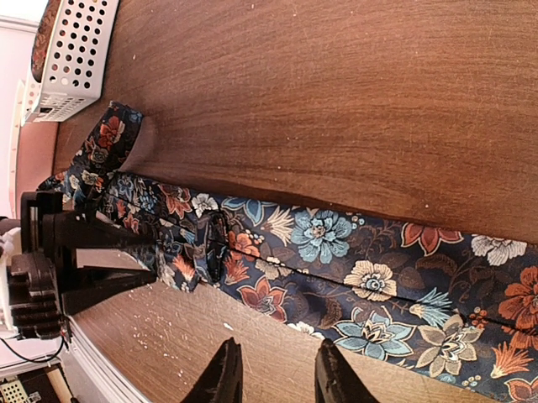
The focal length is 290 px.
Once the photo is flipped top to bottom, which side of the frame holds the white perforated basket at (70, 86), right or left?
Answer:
Left.
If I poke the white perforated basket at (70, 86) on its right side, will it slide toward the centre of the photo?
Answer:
No.
